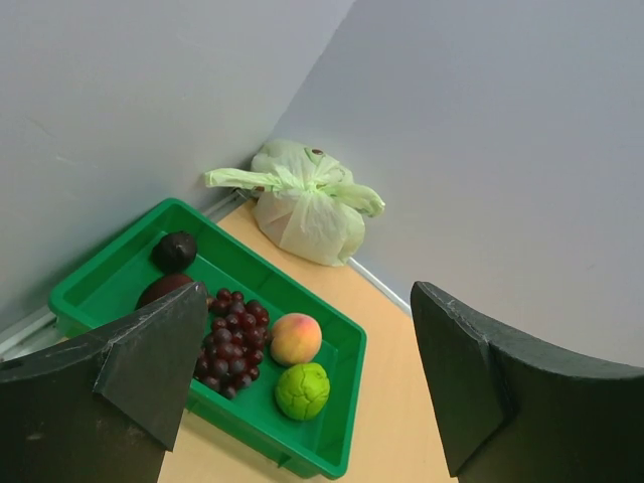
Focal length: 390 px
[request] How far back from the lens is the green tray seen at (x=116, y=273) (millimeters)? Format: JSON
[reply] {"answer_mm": 502}
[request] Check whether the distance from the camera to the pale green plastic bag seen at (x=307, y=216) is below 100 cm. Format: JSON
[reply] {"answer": true}
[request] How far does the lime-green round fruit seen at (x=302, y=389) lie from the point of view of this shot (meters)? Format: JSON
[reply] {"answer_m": 0.494}
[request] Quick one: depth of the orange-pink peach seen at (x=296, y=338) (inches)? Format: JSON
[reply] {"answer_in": 21.1}
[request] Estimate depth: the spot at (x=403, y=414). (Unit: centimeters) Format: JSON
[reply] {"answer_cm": 63.8}
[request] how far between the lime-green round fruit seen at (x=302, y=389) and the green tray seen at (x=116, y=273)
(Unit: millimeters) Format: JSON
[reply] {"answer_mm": 281}
